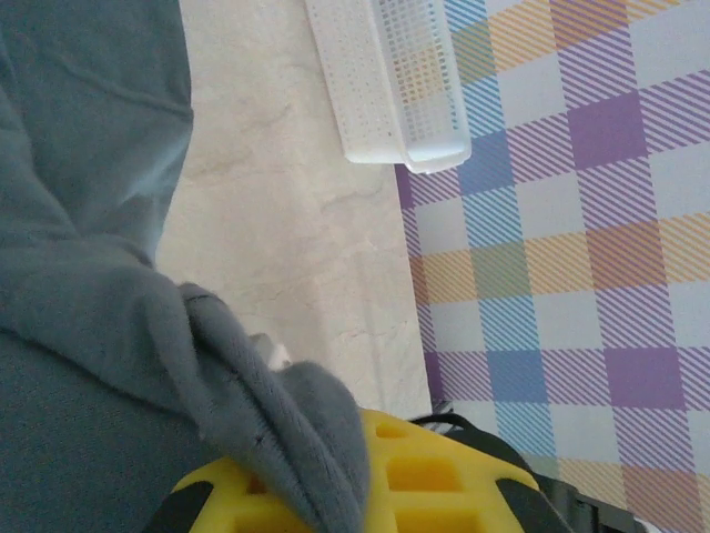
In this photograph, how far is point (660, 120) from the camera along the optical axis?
1.857 ft

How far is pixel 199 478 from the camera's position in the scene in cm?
6.5

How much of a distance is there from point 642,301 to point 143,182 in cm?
63.3

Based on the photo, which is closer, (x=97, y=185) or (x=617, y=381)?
(x=97, y=185)

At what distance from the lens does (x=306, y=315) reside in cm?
48.7

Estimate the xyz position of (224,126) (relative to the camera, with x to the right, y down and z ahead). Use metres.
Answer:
(-0.121, -0.138, 0.422)

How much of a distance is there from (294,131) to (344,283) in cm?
19.3

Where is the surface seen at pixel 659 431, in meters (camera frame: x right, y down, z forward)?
(0.435, 0.228, 0.602)

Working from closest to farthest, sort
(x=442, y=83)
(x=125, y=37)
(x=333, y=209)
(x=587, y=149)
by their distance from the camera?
(x=125, y=37)
(x=333, y=209)
(x=587, y=149)
(x=442, y=83)

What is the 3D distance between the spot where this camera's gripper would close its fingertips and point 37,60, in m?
0.33

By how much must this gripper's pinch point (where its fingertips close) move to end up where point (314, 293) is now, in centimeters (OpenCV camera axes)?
(-4.0, -0.6, 40.9)

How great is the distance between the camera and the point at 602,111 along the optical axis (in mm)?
600

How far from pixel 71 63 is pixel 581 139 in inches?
24.29

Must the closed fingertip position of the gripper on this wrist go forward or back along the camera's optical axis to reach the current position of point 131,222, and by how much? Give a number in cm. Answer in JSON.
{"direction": "forward", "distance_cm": 19.9}

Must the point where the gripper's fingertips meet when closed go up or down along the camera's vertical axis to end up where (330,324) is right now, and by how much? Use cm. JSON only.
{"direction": "down", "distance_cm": 3.2}

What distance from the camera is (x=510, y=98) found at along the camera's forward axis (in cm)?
66.4

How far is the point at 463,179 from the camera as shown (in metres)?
0.72

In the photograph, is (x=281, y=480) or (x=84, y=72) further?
(x=84, y=72)

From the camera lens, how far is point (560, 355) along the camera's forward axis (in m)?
0.66

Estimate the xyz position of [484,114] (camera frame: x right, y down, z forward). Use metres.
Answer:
(0.215, -0.243, 0.688)

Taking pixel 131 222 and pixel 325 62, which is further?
pixel 325 62

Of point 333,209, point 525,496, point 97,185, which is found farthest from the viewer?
point 333,209

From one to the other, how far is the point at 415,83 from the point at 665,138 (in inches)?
14.31

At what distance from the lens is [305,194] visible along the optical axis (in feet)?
1.68

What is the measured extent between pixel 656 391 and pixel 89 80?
2.438 ft

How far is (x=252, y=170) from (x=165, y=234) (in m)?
0.13

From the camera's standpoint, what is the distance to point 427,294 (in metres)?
0.77
